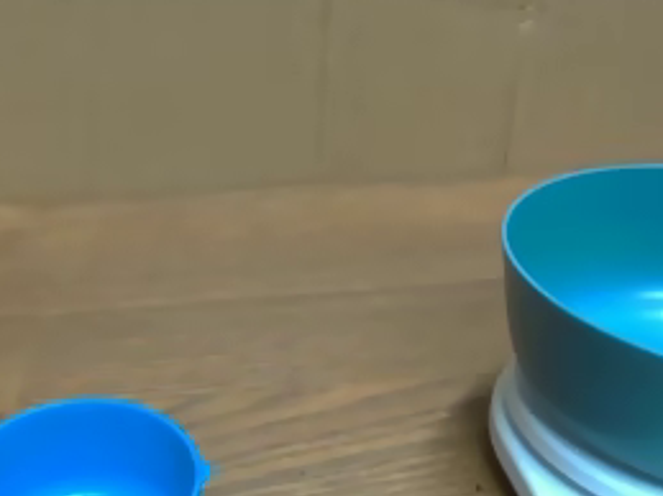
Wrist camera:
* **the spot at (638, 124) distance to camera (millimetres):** 692
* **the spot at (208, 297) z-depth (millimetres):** 481
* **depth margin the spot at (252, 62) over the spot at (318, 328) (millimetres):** 137
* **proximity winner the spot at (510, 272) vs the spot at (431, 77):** spot at (510, 272)
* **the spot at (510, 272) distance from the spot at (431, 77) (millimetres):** 343
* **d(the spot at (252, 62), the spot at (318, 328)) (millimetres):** 228
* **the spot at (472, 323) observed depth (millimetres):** 472
